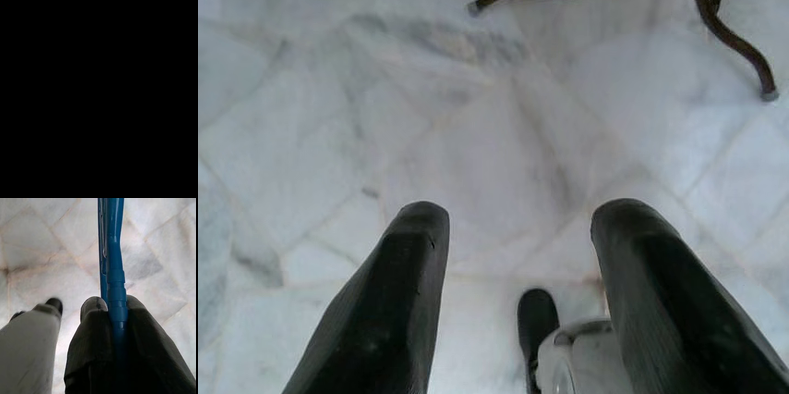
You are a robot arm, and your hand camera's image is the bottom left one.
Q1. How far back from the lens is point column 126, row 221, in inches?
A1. 23.7 in.

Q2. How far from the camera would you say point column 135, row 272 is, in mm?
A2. 627 mm.

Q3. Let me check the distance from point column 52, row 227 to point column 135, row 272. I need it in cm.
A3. 34.0 cm.

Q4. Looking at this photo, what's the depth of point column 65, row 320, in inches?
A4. 23.7 in.

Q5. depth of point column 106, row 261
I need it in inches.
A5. 3.2 in.

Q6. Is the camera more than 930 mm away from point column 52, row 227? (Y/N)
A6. N.

